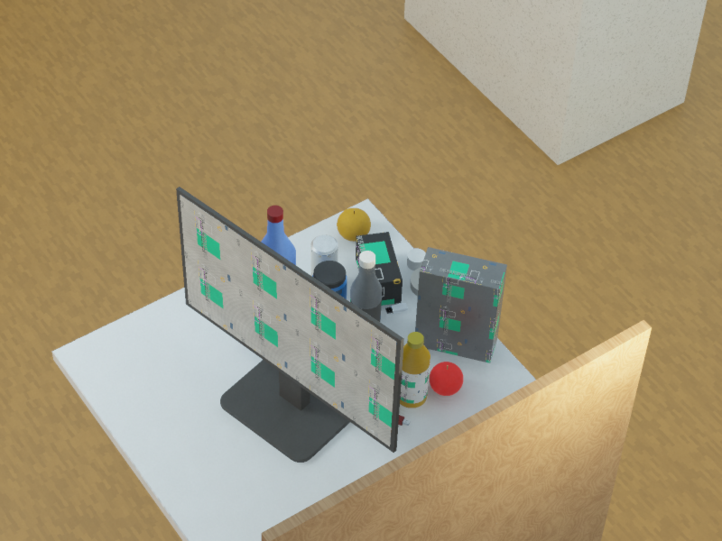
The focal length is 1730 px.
Roughly how far is the box at <384, 264> from the monitor at <293, 339> in the actual scene, in m? Tell me briefly.
=> Roughly 0.39 m in a straight line.
Roughly how far is the cylinder at <415, 259> from the spot at <216, 444> in the actual scene, in m? Tell me briefly.
=> Roughly 0.58 m in a straight line.
Roughly how far is the spot at <251, 279> from the spot at <341, 407> in the actual scene, in m? Tell me briefly.
=> Roughly 0.28 m in a straight line.
Roughly how far is the spot at <637, 338> from the spot at <365, 407> in the actual scene, in m? Tell me briefly.
=> Roughly 0.50 m in a straight line.
Roughly how far is the spot at <211, 446> from the spot at <338, 165> in the actual scene, in m? Tell me briefly.
=> Roughly 1.87 m in a straight line.
For this image, determine the depth of the monitor at <293, 339>. Measure in m. Tell me briefly.
=> Maybe 3.08 m.
